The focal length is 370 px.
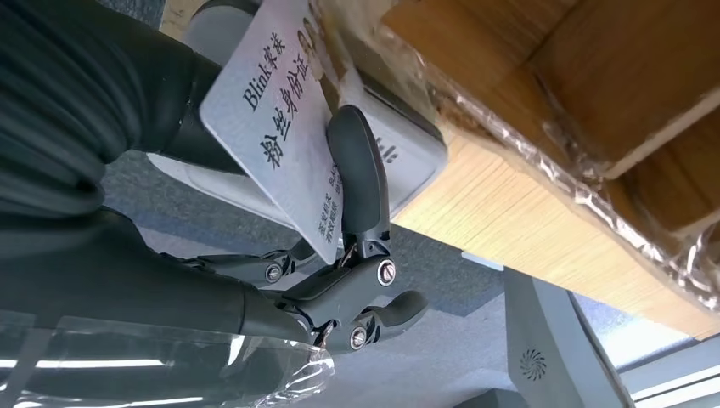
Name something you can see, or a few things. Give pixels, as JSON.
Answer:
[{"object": "white card reader", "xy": [400, 157]}, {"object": "white ID card", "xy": [280, 127]}]

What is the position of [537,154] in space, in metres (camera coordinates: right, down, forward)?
(0.038, -0.012, 0.078)

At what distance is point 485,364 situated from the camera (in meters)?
2.453

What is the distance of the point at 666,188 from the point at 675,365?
3485 millimetres

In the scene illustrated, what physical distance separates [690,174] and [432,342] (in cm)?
223.6

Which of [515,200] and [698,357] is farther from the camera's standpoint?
[698,357]

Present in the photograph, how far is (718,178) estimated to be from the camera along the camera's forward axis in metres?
0.076

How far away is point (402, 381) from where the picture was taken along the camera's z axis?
253.8 centimetres

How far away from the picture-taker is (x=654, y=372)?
8.703 ft

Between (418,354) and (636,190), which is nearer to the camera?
(636,190)

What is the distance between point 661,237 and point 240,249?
1.399 meters

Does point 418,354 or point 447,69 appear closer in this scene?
point 447,69

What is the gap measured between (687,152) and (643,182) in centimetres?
1.0

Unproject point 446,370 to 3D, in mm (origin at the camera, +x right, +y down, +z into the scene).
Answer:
(588, 1088, 2457)

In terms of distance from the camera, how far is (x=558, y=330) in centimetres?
110.7

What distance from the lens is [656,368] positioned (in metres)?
2.645

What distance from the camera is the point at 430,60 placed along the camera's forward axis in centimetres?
7.7

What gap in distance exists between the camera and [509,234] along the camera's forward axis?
10.38 inches
